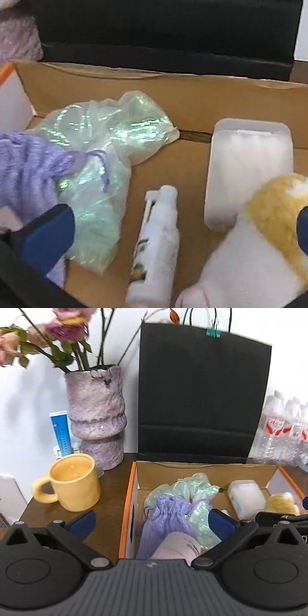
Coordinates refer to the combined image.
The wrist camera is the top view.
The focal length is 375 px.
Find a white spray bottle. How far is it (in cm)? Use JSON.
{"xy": [154, 253], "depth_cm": 23.2}
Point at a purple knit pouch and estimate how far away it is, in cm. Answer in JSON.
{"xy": [26, 176], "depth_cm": 25.1}
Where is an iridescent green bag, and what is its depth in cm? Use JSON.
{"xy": [106, 140], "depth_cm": 27.7}
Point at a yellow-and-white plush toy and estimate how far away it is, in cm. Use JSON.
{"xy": [267, 235], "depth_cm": 18.8}
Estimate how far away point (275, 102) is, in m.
0.300
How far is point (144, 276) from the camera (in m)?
0.218
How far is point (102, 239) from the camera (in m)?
0.239
